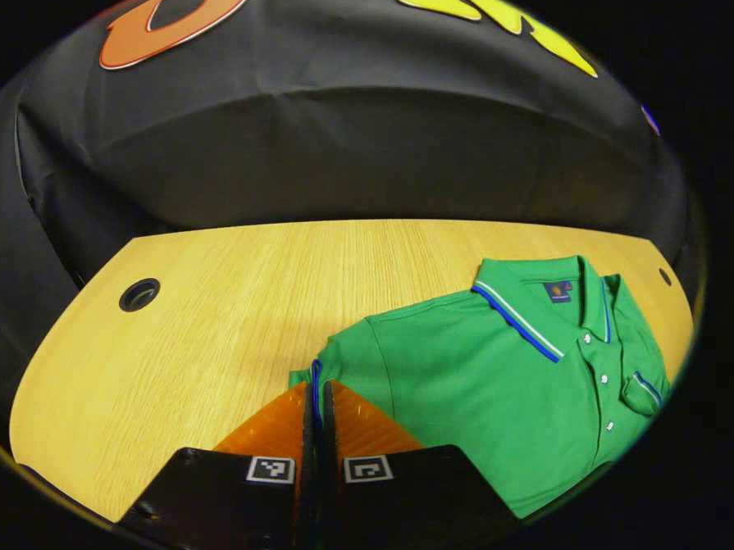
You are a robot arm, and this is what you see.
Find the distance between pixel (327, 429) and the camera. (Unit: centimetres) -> roughly 9 centimetres
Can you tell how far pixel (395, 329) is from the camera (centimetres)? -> roughly 19 centimetres
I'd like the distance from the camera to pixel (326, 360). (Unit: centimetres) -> roughly 16 centimetres
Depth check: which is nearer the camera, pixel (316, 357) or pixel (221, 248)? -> pixel (316, 357)
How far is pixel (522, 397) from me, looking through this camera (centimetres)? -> roughly 14 centimetres
